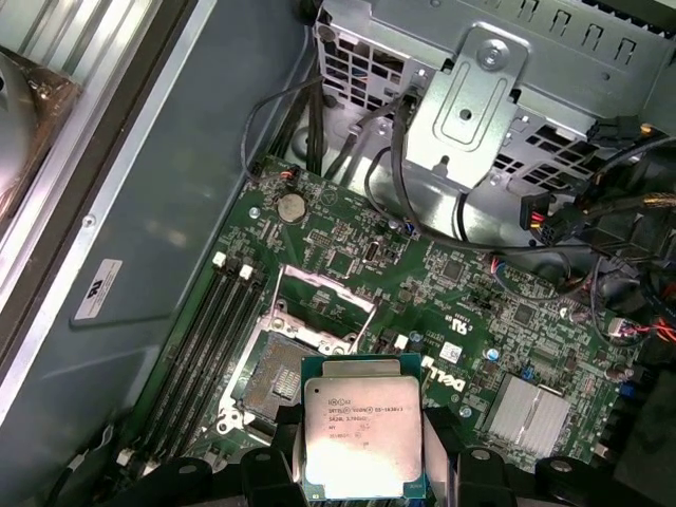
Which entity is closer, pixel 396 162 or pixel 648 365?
pixel 396 162

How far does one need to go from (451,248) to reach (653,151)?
128mm

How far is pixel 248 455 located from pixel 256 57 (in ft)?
0.68

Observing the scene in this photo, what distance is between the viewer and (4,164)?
304mm

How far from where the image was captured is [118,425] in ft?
0.94

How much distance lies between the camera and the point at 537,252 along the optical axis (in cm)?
28.0

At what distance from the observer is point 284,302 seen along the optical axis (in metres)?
0.30

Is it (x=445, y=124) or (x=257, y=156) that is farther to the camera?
(x=257, y=156)

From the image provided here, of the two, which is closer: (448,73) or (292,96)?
(448,73)

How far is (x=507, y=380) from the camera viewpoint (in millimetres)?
286

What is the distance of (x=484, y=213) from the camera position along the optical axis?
31.3 centimetres

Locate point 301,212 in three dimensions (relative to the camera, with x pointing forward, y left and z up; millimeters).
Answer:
(298, 26, 33)

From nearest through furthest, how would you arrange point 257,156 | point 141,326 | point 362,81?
point 141,326 < point 362,81 < point 257,156

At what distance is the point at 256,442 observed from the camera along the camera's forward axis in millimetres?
290

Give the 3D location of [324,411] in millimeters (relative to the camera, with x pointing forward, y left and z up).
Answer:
(148, 5, -54)

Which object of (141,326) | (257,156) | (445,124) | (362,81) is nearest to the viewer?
(445,124)

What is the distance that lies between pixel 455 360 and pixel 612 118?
0.572 ft

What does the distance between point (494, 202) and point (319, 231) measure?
0.13 meters

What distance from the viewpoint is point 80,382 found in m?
0.22

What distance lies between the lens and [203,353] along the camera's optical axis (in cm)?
29.5

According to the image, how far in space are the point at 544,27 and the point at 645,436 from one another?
0.25 metres

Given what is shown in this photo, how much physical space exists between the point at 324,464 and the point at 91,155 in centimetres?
14.2

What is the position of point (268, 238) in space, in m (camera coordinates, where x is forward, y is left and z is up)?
(0.301, 0.050, 0.015)
